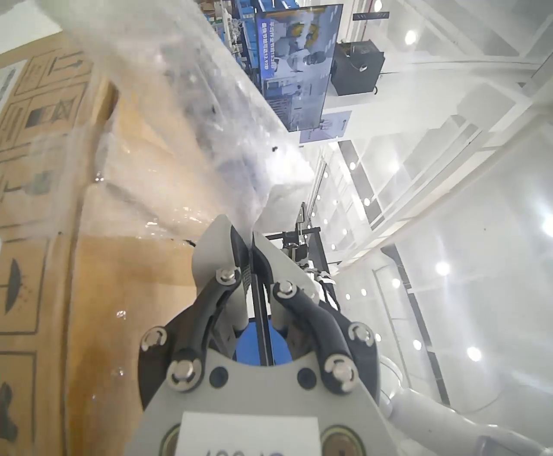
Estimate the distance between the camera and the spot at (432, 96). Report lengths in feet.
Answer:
11.1
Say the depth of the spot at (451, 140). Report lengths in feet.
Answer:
13.4
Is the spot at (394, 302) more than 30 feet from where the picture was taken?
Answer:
No
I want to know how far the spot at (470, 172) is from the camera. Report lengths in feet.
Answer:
14.4
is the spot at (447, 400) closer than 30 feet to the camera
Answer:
Yes
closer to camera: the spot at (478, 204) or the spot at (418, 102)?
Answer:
spot at (418, 102)
